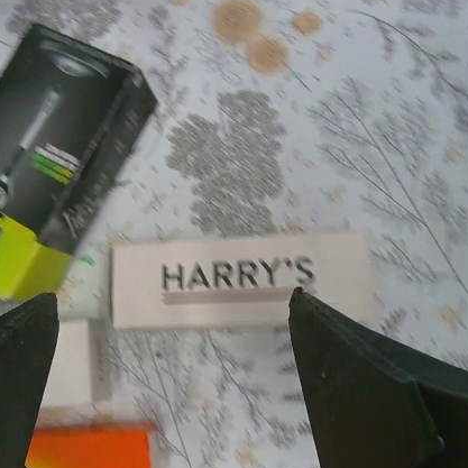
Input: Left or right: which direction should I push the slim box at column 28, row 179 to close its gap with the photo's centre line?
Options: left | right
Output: right
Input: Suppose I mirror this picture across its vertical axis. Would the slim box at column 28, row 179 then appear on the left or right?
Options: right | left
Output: right
